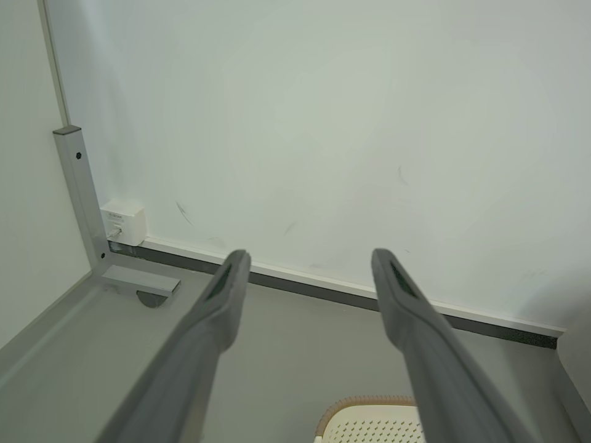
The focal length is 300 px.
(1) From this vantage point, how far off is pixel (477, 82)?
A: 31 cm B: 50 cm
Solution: B
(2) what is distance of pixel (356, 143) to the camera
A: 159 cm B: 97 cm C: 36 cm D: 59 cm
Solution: D
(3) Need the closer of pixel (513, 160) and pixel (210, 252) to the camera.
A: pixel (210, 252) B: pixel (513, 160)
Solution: B
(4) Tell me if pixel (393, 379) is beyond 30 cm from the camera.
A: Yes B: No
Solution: A
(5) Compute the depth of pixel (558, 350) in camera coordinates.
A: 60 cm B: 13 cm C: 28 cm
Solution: A
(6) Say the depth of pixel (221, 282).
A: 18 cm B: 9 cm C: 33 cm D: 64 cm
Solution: B
